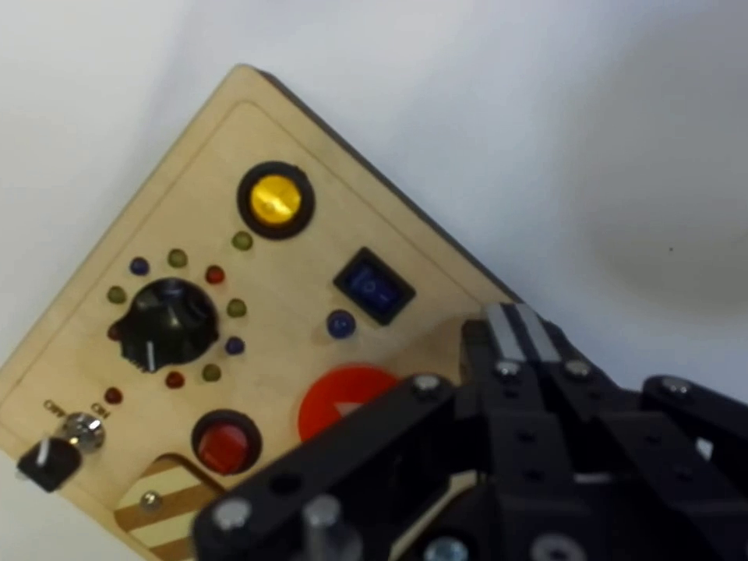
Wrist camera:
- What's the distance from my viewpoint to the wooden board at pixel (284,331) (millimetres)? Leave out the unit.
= 173
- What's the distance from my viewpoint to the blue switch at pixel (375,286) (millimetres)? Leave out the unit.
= 168
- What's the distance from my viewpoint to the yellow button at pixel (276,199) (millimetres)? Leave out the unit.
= 163
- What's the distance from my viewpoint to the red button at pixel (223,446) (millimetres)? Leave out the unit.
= 176
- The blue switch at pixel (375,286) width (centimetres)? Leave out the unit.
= 2.1
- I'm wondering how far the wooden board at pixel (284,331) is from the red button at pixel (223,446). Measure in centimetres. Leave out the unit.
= 4.1
